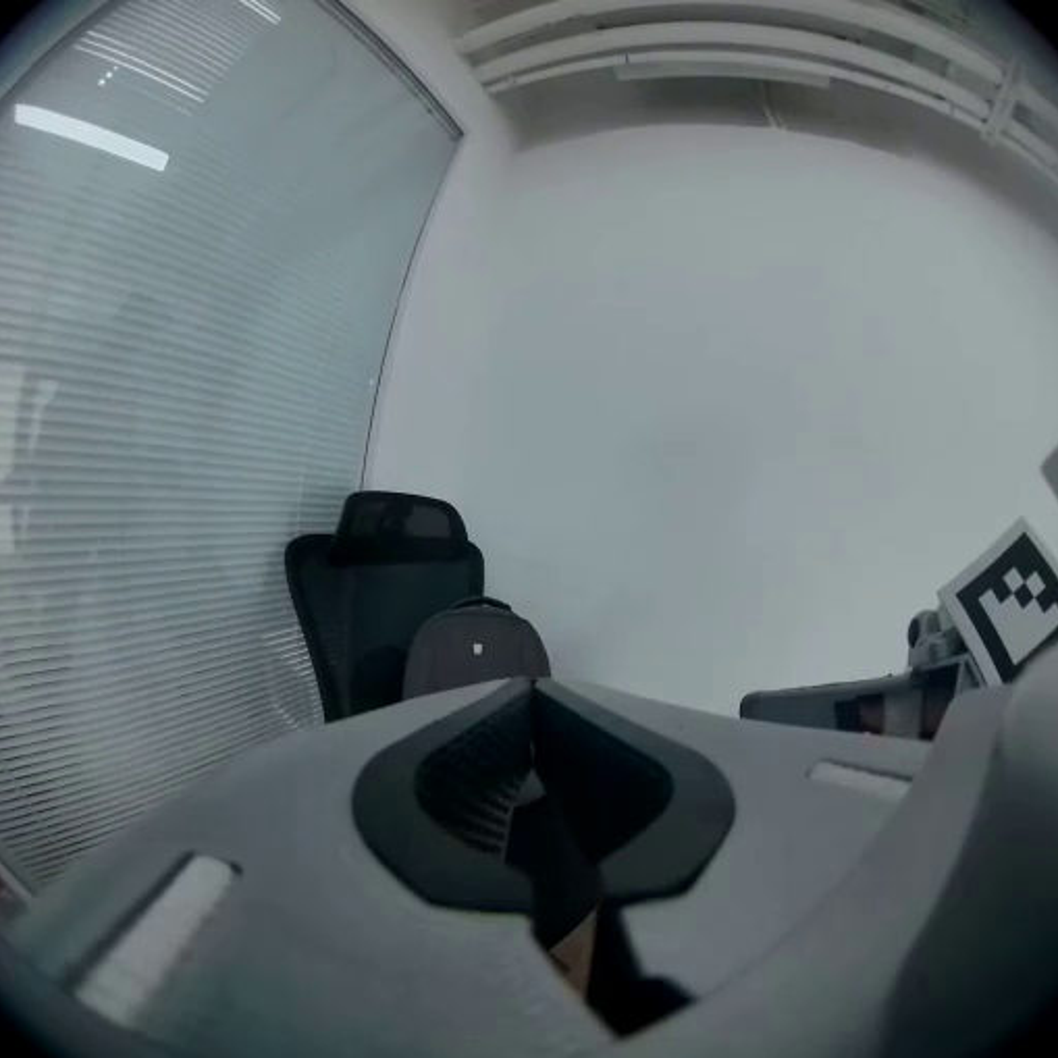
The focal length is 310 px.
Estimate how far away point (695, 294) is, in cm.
64.1
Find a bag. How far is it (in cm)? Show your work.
Location: (477, 641)
Edge pixels: (410, 652), (537, 633)
Apparent size = √((537 - 410)² + (652 - 633)²) = 128 px
True size ≈ 29.8 cm
Depth = focal length × true size / apparent size = 310 × 29.8 / 128 = 72.2 cm
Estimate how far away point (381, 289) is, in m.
0.69
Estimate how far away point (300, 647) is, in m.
0.68
